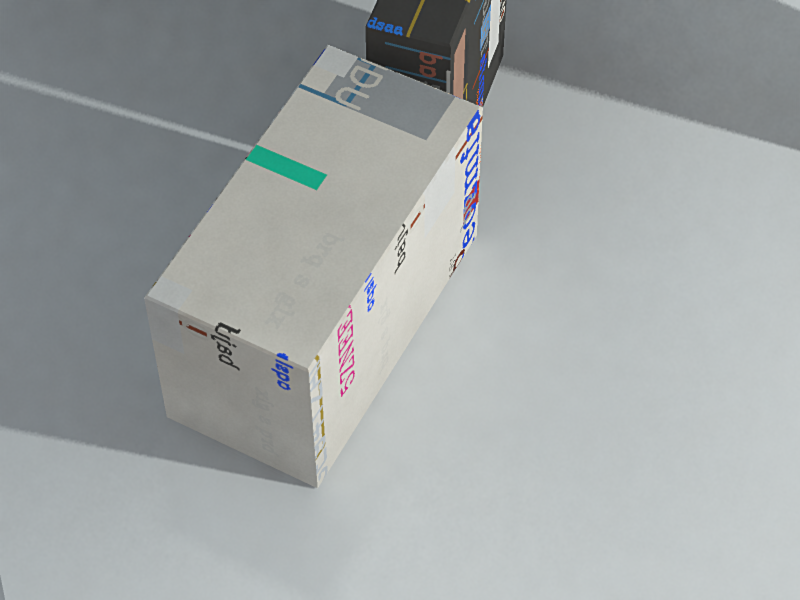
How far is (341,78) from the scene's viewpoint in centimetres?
70.1

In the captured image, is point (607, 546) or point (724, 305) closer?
point (607, 546)

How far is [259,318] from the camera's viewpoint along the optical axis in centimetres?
64.6

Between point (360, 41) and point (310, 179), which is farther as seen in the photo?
point (360, 41)

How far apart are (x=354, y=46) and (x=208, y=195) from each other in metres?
0.09

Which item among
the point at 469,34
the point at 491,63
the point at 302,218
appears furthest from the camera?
the point at 491,63

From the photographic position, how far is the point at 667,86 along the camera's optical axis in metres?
0.80

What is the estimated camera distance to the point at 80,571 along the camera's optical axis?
0.68 meters

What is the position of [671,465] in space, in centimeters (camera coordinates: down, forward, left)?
(5.7, 70.3, -9.4)

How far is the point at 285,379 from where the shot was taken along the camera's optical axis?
647mm

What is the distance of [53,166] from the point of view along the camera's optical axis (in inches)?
30.58

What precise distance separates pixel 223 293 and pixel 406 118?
0.09 m

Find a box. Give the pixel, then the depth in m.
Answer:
(317,263), 0.658 m

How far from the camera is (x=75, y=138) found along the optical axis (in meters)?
0.78

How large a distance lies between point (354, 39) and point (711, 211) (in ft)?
0.52

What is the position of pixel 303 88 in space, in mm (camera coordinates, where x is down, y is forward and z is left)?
(-72, 699, 33)

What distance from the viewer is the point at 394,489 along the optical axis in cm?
69.8

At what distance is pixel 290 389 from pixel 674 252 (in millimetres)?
177
